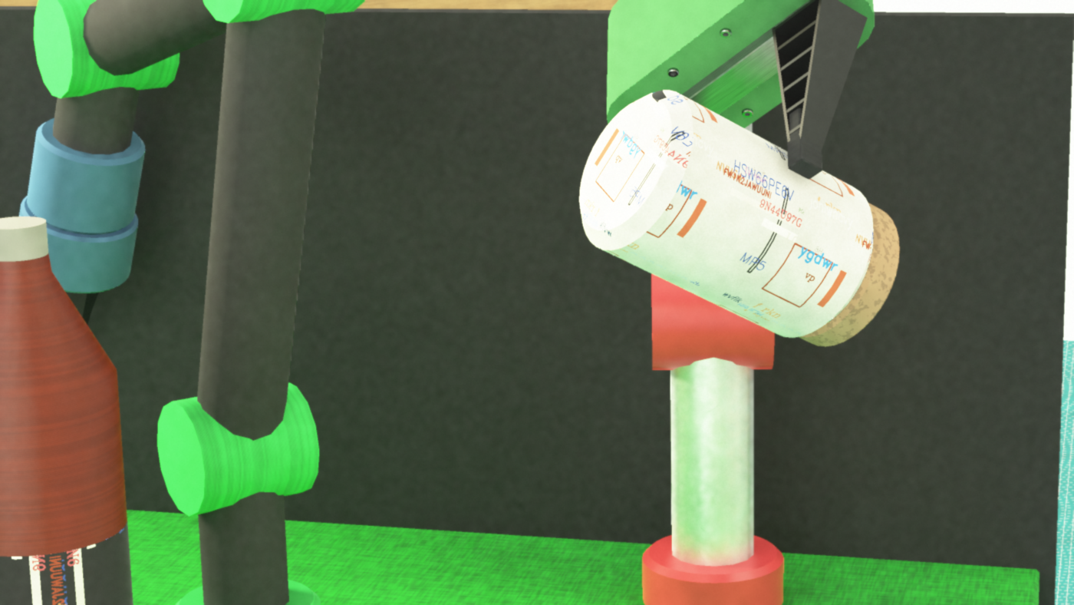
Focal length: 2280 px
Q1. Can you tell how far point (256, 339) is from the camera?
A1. 128.4 cm

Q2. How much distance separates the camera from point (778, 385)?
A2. 150.3 cm

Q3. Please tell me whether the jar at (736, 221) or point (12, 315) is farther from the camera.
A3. point (12, 315)

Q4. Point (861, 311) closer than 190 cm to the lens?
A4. yep

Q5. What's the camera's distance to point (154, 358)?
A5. 161.3 cm

